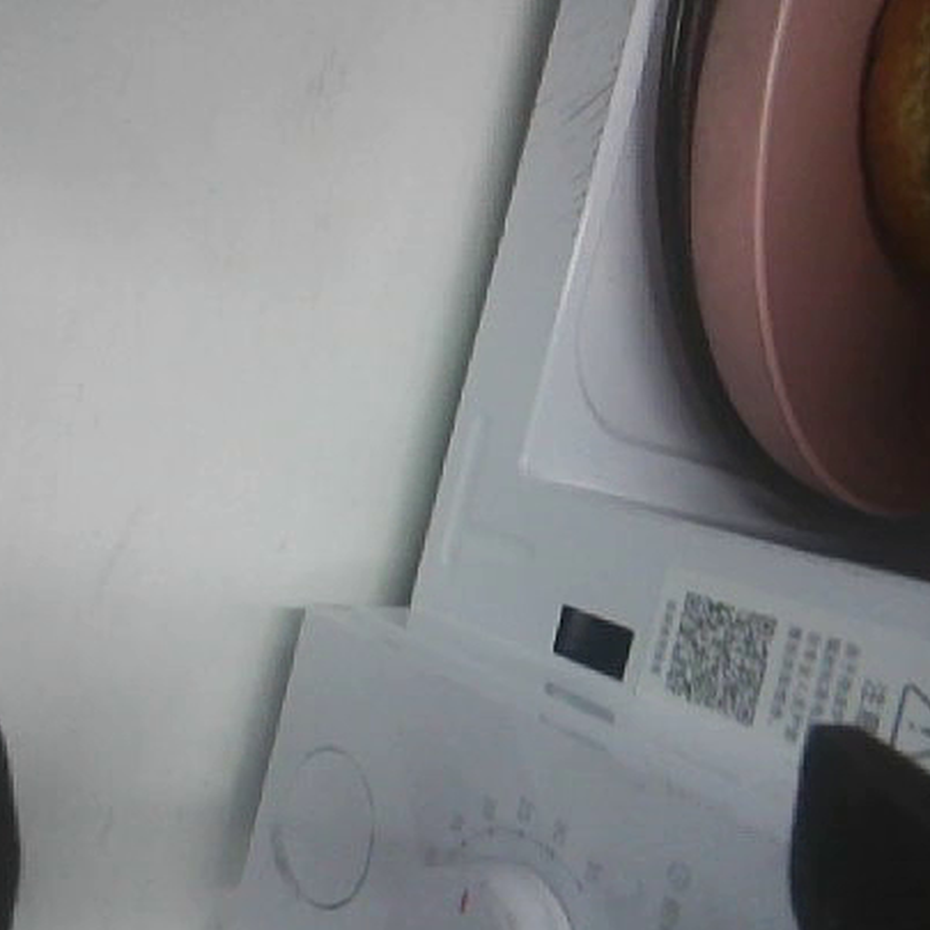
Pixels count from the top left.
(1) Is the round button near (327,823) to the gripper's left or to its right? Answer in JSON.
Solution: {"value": "left"}
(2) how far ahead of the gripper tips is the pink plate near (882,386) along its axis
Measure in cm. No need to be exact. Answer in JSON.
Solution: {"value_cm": 23}
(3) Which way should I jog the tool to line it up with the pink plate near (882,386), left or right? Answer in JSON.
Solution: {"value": "right"}
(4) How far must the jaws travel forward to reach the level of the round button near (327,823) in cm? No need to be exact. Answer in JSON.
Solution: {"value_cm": 13}
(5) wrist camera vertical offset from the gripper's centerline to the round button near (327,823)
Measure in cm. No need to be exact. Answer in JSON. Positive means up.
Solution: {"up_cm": -10}
